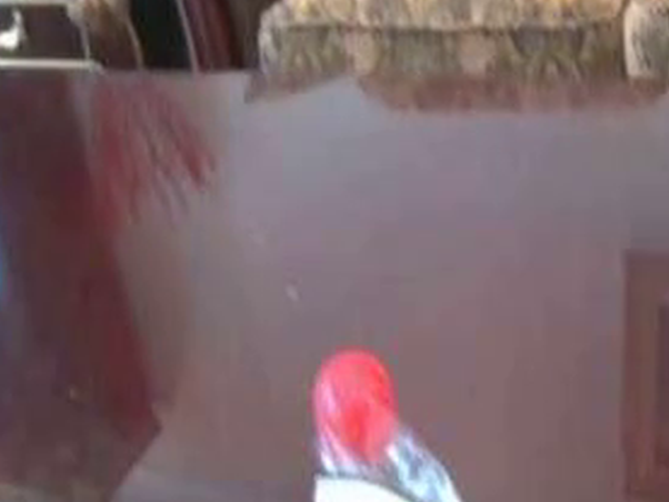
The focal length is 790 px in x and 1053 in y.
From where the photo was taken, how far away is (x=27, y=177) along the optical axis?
27.90 inches

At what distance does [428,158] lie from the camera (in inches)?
23.99

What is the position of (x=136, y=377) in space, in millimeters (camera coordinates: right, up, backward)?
(-111, -55, -467)

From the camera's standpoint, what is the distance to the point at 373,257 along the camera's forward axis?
51.9cm

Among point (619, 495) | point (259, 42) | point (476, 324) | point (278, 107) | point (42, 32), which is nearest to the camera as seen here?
point (619, 495)

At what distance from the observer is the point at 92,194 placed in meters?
0.665

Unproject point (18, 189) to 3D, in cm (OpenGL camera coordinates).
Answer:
(-25.8, 3.8, -69.4)

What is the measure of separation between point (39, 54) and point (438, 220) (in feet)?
4.228

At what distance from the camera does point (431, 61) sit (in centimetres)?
108.8

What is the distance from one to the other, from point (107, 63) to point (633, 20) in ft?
3.073

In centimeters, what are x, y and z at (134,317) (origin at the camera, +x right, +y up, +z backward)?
(-12.4, -3.2, -51.8)

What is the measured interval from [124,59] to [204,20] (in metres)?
0.242

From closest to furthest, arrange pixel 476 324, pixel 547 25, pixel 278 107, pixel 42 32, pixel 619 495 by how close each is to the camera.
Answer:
1. pixel 619 495
2. pixel 476 324
3. pixel 278 107
4. pixel 547 25
5. pixel 42 32

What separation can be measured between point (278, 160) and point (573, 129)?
238 millimetres

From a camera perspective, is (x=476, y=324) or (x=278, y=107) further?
(x=278, y=107)

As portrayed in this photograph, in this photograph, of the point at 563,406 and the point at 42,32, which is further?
the point at 42,32

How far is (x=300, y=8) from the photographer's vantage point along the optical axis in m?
1.193

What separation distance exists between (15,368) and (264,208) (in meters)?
0.186

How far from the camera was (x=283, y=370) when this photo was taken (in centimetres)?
44.6

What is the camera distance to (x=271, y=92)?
30.27 inches

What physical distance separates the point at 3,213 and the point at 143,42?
81.4cm

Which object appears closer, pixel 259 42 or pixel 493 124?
pixel 493 124

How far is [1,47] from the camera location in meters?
1.654
